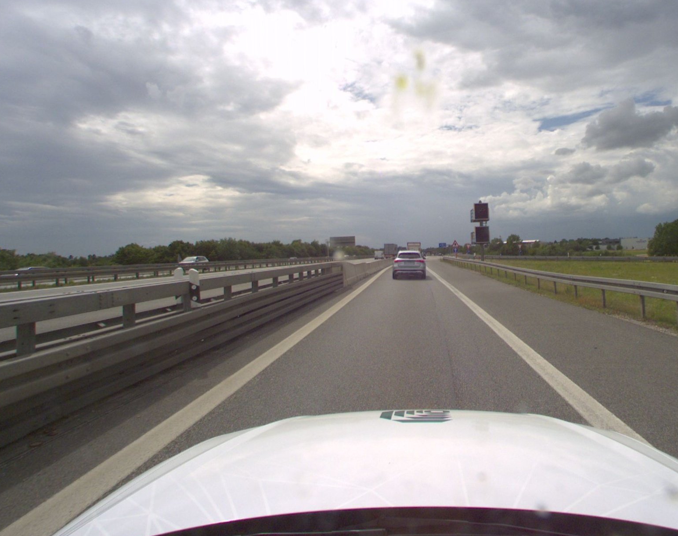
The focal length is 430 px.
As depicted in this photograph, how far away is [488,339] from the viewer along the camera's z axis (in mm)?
6991

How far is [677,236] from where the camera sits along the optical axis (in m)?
53.9

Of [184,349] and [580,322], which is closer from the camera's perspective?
[184,349]

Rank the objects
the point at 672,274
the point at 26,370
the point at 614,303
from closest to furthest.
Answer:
the point at 26,370, the point at 614,303, the point at 672,274

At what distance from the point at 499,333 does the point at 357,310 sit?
451 centimetres

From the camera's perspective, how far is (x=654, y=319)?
327 inches

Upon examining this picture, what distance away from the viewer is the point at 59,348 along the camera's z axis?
4.43 m

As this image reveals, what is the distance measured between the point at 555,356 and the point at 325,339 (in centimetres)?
389

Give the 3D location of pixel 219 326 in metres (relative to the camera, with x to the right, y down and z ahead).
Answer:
(-1.83, 0.92, 7.30)

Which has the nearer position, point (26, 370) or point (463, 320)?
point (26, 370)

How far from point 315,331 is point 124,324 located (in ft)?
11.8

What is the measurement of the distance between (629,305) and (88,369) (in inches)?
474

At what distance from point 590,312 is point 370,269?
2106 cm

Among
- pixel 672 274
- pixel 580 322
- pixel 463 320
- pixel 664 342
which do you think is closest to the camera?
pixel 664 342

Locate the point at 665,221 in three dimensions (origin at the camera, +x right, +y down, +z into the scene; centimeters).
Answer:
(4794, -662, 5519)

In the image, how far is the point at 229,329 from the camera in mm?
7748

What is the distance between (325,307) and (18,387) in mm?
8526

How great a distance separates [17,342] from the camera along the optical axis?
170 inches

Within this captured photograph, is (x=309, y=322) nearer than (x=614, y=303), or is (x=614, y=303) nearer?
(x=309, y=322)

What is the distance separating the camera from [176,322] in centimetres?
593

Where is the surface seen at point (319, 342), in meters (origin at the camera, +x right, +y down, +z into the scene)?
(-0.27, 1.25, 7.54)

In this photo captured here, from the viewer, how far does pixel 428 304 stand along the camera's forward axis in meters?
12.1

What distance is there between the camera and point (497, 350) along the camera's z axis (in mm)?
6254
